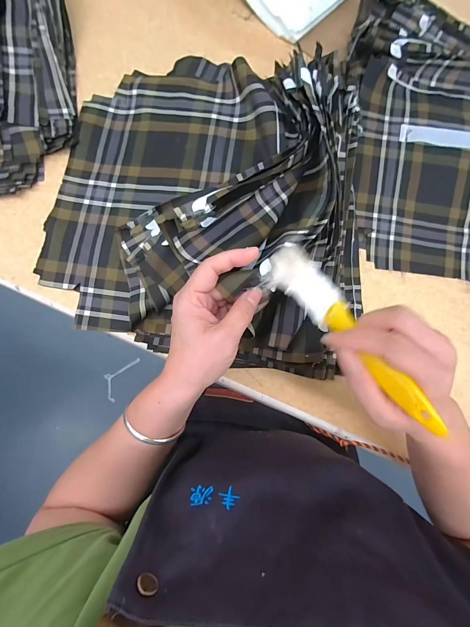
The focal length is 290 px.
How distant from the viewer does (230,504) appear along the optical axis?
0.218 metres

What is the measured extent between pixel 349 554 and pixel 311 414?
0.550 ft

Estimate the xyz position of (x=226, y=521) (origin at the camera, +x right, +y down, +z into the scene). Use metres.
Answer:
(-0.006, 0.148, 0.207)

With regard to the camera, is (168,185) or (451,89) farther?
(451,89)

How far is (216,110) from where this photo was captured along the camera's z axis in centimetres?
38.1

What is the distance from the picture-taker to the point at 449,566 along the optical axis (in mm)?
209

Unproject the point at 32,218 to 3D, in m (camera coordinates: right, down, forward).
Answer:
(-0.246, -0.116, 0.354)

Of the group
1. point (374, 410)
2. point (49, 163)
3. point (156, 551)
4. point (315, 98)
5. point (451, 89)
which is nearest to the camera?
point (156, 551)

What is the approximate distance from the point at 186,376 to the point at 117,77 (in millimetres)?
429

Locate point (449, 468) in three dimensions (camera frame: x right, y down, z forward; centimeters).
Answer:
(17.9, 12.9, 24.2)

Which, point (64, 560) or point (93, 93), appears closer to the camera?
point (64, 560)

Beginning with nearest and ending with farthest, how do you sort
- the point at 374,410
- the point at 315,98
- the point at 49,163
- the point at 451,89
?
the point at 374,410 → the point at 315,98 → the point at 49,163 → the point at 451,89

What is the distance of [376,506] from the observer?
0.248 m

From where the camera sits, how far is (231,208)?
32.1 centimetres

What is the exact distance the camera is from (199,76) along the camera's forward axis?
0.396 meters

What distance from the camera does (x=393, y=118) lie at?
0.414 m

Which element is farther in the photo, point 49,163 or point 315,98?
point 49,163

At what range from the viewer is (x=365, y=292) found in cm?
39.4

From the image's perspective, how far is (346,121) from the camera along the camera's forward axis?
36.0cm

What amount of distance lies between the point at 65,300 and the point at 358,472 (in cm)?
36.7

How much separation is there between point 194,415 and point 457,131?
539mm

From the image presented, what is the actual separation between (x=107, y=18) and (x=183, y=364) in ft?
1.649

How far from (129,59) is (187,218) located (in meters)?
0.298
